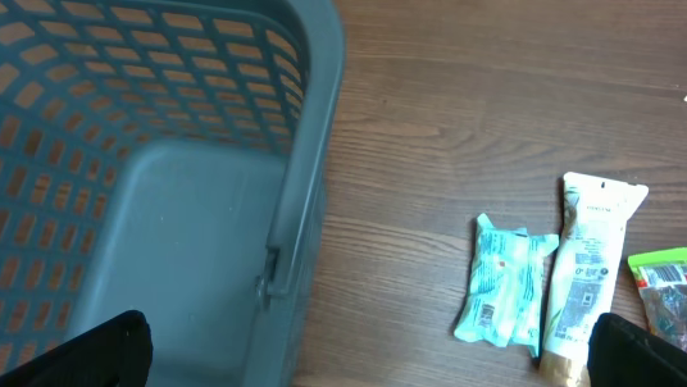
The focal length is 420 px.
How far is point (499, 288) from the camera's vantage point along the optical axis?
401mm

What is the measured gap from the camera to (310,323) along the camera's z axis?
1.446ft

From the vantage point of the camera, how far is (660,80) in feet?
1.523

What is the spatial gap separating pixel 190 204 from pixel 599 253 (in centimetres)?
41.8

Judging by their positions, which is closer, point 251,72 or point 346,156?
point 251,72

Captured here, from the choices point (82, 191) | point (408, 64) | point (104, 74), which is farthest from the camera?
point (408, 64)

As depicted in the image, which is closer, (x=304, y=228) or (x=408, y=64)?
(x=304, y=228)

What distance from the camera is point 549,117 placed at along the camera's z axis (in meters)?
0.468

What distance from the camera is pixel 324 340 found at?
1.425 feet

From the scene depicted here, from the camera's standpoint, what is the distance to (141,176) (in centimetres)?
47.0

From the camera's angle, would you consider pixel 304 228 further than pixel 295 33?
No

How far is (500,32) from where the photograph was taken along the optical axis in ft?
1.644

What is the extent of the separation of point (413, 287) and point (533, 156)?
0.200 meters

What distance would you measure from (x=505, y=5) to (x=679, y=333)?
0.408m

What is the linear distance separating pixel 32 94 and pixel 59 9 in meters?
0.114

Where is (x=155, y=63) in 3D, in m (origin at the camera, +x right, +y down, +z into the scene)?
(-0.143, -0.099, 0.323)

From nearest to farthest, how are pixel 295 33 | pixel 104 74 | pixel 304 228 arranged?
pixel 304 228 → pixel 295 33 → pixel 104 74

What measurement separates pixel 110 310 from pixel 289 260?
35.0 cm

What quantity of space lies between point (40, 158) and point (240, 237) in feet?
0.612

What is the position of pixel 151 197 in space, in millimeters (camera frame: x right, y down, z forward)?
(-208, 5, 463)

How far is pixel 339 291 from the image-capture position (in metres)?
0.445

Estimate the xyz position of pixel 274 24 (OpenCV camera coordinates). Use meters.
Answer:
(-0.039, -0.097, 0.241)

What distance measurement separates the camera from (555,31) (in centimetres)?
49.4
